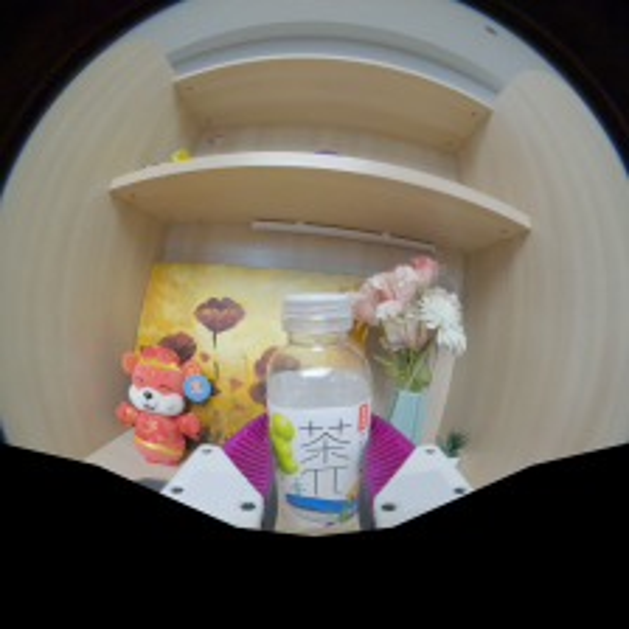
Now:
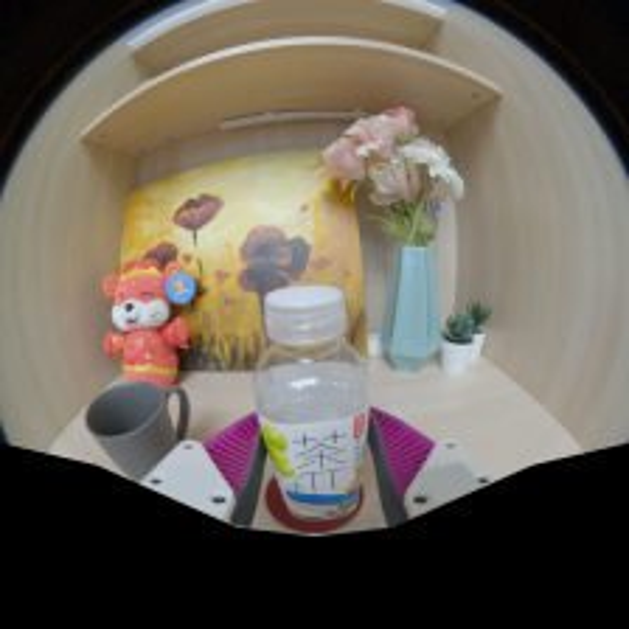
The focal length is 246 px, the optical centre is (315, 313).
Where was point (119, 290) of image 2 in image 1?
[138, 373]
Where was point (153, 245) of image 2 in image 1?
[172, 331]
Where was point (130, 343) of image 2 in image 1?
[144, 422]
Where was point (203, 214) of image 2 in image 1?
[225, 319]
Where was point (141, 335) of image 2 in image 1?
[156, 419]
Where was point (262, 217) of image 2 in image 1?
[279, 338]
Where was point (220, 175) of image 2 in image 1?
[245, 282]
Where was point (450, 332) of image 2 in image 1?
hidden
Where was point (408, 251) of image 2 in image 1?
[404, 394]
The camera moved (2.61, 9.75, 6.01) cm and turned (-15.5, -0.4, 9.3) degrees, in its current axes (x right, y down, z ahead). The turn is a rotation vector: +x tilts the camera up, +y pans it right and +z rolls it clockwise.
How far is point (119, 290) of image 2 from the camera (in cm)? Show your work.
Match in image 1: (138, 373)
Lens distortion: too large to triangulate
Estimated depth ~ 30.3 cm
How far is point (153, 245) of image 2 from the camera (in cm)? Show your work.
Match in image 1: (172, 331)
Lens distortion: too large to triangulate
Estimated depth ~ 39.6 cm
